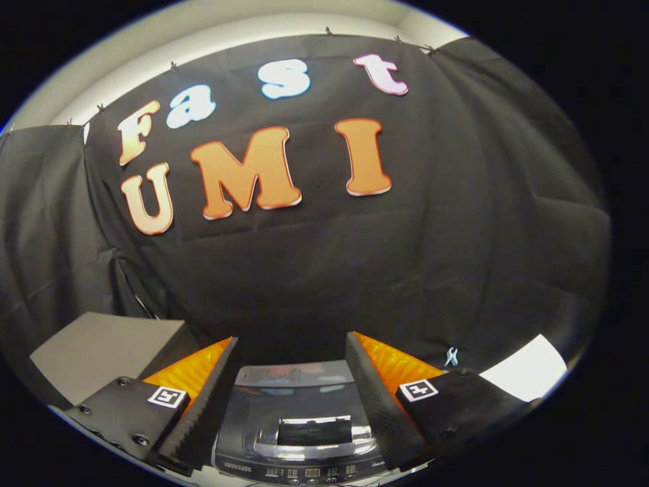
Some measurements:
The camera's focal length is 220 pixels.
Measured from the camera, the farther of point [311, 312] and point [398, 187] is point [311, 312].
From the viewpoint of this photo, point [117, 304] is twenty-nine inches away.
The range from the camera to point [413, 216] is thirty-two inches.
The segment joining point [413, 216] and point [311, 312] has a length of twenty-four inches.
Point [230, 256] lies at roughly thirty-two inches from the camera.
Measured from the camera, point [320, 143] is twenty-eight inches away.
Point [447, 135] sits twenty-eight inches from the camera.
